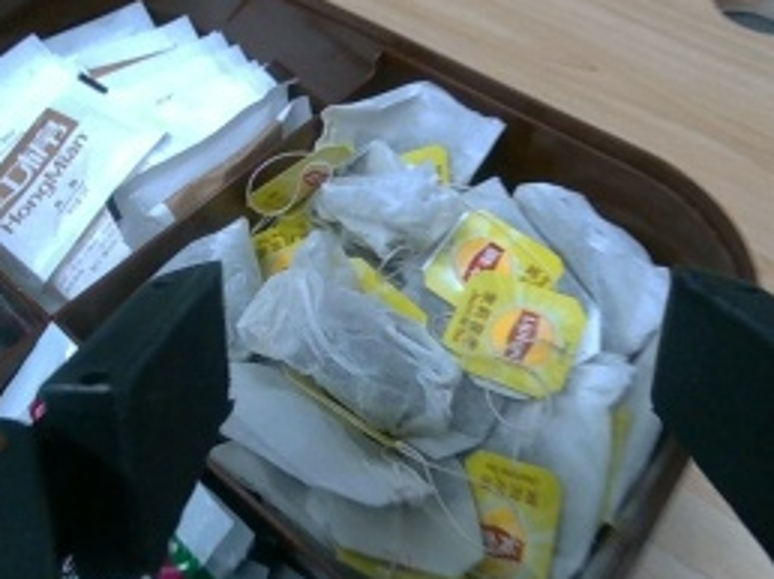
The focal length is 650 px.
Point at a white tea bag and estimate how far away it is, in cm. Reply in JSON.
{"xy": [415, 118], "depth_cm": 19.1}
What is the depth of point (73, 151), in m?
0.203
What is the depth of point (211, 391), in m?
0.090
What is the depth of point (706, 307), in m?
0.087
